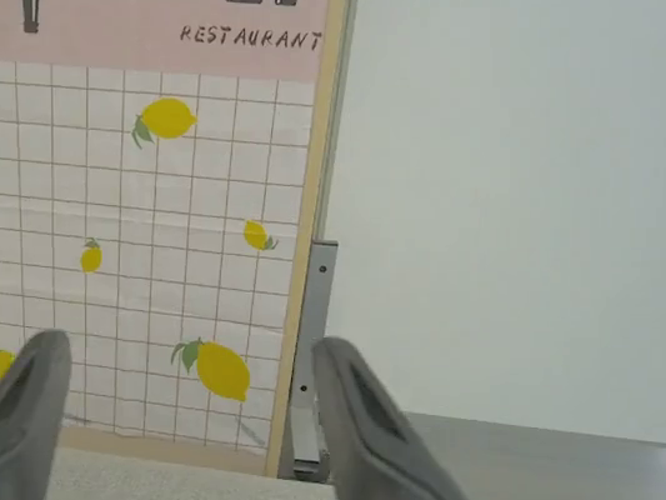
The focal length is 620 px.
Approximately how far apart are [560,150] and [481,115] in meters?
0.130

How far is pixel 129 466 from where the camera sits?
1.312ft

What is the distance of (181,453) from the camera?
933 mm

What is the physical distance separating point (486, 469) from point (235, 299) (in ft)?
1.954

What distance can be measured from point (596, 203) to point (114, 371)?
786 mm

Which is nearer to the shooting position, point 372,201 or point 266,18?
point 266,18

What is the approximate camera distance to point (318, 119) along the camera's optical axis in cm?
82.2

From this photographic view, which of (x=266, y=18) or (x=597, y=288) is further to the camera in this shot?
(x=597, y=288)

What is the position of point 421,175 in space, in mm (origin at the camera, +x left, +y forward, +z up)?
(-130, 1045, 115)

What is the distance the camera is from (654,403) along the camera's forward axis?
1.178 meters

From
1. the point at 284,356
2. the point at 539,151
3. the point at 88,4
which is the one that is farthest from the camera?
the point at 539,151

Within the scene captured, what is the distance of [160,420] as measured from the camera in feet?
3.038

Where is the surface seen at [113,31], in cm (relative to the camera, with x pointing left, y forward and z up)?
(28.1, 77.4, 28.5)

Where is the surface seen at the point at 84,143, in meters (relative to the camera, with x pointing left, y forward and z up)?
(0.337, 0.806, 0.150)

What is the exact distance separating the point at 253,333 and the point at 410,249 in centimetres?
31.9

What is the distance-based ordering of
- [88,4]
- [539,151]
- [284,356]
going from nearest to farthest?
[88,4], [284,356], [539,151]

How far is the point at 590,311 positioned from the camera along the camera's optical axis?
1.125 m

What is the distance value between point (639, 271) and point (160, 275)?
2.472 ft

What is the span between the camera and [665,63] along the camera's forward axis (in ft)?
3.379

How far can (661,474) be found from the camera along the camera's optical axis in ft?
4.080

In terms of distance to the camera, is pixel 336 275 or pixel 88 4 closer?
pixel 88 4

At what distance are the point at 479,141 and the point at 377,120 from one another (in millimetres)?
155

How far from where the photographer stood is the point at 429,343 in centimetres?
112.2
